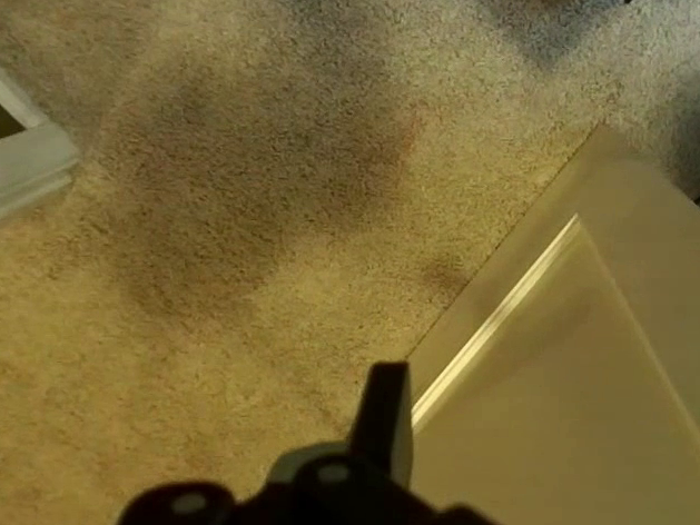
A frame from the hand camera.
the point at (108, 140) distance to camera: 1.3 meters
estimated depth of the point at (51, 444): 1.5 meters
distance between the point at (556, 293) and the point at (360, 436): 0.8 meters
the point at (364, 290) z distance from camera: 1.3 meters
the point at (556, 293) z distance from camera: 0.9 meters
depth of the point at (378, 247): 1.3 meters
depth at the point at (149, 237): 1.3 meters
